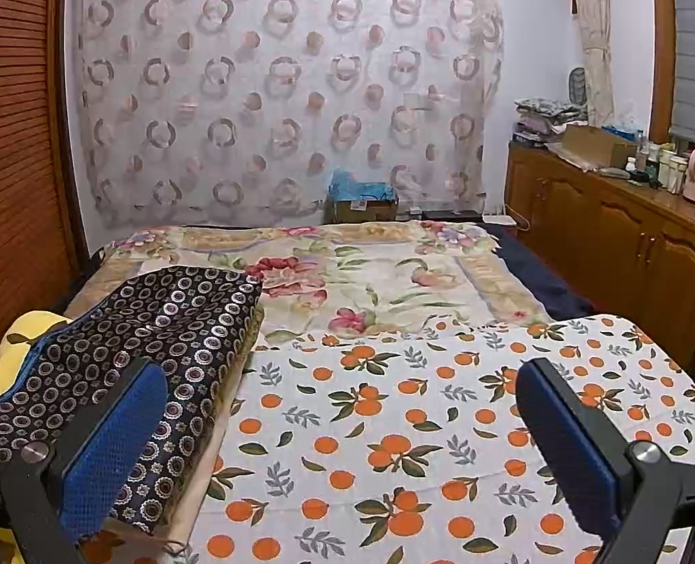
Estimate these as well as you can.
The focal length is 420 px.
Of the two, pixel (620, 330) and the orange-print cloth at (419, 470), the one nearest the camera is the orange-print cloth at (419, 470).
Along the camera's viewing axis, pixel (80, 100) is 1.68 meters out.
Along the camera's viewing axis, the bed at (385, 274) is 1.19 meters out.
In this photo, of pixel (113, 70) and pixel (207, 494), the one closer to the camera is pixel (207, 494).
From the viewpoint of this photo, pixel (356, 85) is 1.91 meters away.
From the lens, pixel (101, 159) is about 1.84 meters away.
The vector from the bed at (385, 274) to the orange-print cloth at (419, 470) has a length of 0.89 meters.
